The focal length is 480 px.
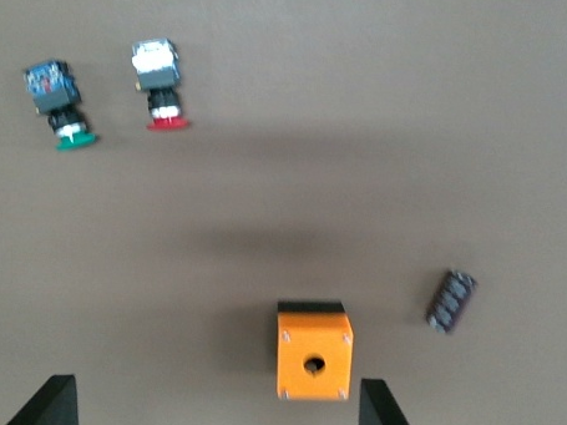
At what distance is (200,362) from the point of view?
0.545 metres

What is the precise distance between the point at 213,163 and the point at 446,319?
0.292m

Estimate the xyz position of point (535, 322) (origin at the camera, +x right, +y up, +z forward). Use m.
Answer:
(0.278, -0.122, 0.547)

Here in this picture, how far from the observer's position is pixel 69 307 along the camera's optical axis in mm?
518

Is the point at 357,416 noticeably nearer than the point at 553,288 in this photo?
No

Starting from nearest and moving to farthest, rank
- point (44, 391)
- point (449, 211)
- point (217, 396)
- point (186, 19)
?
1. point (44, 391)
2. point (186, 19)
3. point (449, 211)
4. point (217, 396)

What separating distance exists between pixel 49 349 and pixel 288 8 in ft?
1.469

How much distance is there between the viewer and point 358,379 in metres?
0.560

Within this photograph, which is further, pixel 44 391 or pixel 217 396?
pixel 217 396

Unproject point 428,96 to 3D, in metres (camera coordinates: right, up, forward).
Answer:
(0.138, 0.111, 0.470)

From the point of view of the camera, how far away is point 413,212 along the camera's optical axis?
1.652 feet

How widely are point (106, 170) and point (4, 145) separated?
10.4cm

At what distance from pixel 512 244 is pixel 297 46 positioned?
0.995 ft

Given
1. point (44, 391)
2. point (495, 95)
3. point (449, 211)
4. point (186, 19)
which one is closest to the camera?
point (44, 391)

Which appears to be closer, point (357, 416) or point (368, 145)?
point (368, 145)

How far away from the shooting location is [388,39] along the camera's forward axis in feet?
1.486

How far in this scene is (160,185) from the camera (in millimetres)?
483

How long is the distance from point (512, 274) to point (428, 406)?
18.5cm

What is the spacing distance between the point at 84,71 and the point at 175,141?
107 millimetres

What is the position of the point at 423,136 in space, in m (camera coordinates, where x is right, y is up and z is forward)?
(0.136, 0.074, 0.481)

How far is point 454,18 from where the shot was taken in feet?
1.477

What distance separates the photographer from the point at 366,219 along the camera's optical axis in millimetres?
504

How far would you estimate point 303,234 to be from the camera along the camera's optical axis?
505mm
